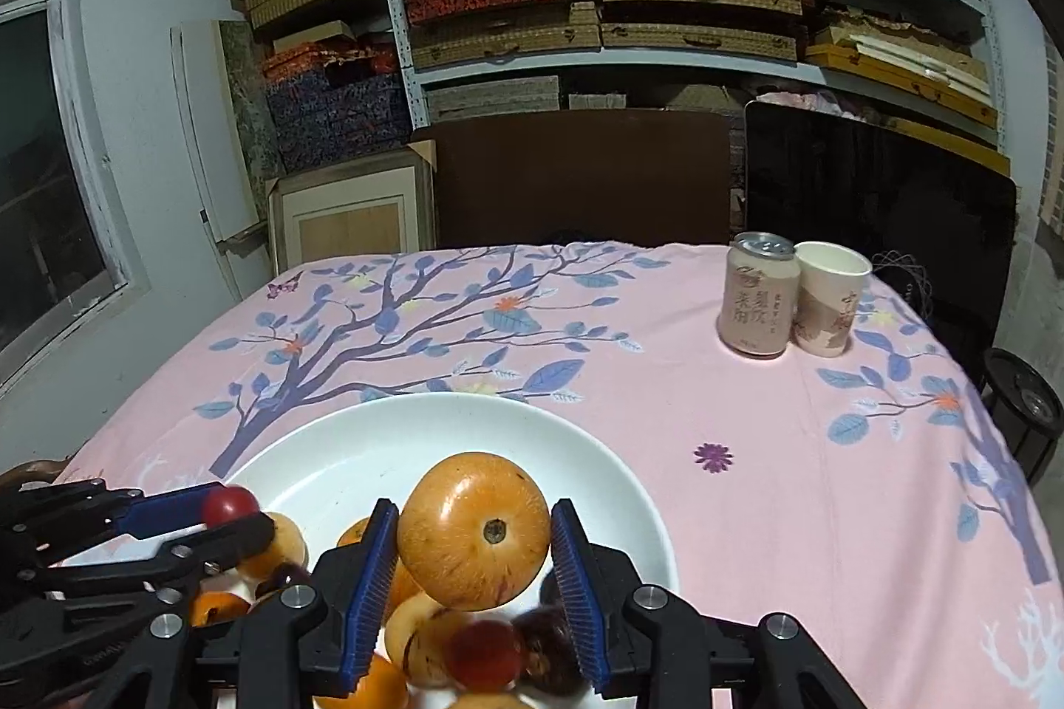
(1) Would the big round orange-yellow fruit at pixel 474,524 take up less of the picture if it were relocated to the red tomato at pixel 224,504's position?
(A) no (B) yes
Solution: B
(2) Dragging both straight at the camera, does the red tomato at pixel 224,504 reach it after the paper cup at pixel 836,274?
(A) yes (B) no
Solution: B
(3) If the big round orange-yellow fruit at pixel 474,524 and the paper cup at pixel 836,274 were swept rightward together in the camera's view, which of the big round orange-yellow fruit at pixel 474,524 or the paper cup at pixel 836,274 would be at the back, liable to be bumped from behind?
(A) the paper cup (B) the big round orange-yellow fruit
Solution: B
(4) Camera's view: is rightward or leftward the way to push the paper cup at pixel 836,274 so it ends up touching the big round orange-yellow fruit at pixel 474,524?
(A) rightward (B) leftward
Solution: B
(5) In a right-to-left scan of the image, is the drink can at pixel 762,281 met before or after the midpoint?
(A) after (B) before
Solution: B
